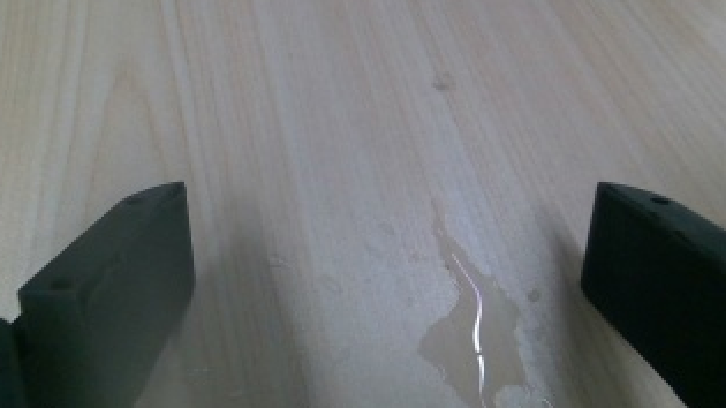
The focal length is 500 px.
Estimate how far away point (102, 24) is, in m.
0.139
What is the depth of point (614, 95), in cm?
12.5
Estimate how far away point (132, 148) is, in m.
0.118
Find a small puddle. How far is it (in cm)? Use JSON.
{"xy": [466, 344], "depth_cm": 9.6}
